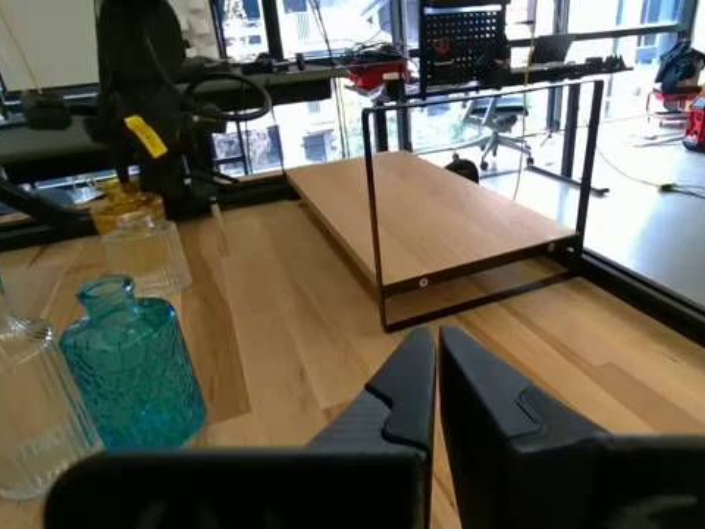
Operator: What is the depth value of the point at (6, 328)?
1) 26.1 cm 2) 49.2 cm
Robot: 1
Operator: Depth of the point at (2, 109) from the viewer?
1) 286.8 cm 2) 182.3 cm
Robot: 1
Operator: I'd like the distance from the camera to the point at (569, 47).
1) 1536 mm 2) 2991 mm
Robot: 2
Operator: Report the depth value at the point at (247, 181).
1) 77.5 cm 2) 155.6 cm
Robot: 1
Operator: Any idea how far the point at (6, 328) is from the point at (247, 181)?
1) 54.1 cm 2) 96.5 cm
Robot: 1
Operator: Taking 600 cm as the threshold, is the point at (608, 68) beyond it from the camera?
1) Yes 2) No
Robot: 2
